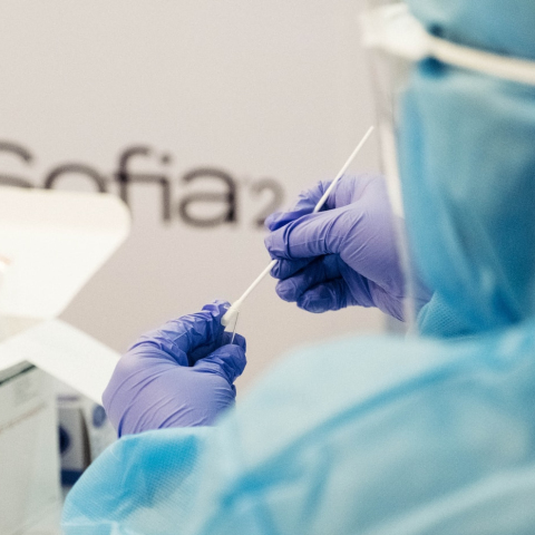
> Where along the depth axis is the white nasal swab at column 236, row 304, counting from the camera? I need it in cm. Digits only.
74.1
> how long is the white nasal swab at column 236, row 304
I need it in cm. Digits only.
14.7
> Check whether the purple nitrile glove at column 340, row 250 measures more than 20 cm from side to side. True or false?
false
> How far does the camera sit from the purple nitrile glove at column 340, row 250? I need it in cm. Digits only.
75.9
